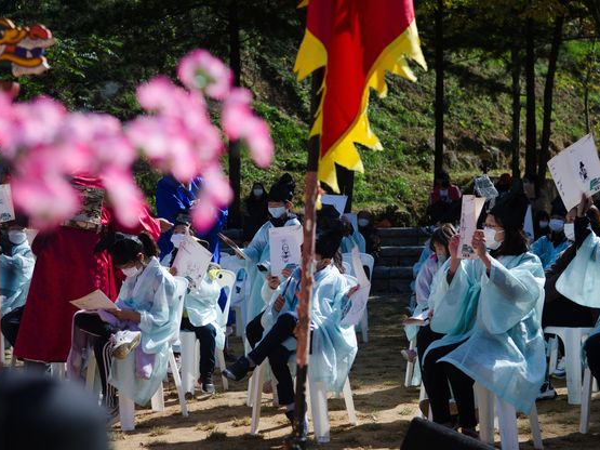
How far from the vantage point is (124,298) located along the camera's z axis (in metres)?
7.65

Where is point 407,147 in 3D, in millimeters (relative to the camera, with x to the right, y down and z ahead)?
(2305, -1664, 24346)

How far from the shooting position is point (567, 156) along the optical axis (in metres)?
6.65

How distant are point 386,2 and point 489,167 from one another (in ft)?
69.2

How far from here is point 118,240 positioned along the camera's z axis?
7.56 metres

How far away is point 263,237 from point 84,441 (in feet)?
27.6

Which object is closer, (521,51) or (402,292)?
(402,292)

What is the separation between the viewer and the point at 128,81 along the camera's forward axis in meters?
20.5

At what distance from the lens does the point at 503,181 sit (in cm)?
1692

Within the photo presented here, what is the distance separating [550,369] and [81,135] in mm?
6949

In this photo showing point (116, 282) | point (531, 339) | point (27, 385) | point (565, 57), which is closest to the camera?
point (27, 385)

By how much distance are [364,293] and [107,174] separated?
17.1 feet

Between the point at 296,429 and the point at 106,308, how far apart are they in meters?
3.56

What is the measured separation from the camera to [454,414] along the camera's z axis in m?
6.74

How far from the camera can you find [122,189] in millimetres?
2375

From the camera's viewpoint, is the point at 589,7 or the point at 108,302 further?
the point at 589,7

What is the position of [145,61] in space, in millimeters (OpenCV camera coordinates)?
(-2242, -2375, 16420)

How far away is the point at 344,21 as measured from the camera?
4331 millimetres

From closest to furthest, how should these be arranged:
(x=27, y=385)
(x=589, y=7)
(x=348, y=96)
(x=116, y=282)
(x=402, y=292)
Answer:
(x=27, y=385), (x=348, y=96), (x=116, y=282), (x=589, y=7), (x=402, y=292)

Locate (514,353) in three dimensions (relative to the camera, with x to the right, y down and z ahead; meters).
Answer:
(1.21, 0.73, 6.39)

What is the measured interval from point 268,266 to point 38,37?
6.04 m

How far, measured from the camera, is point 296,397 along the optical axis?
4110 mm
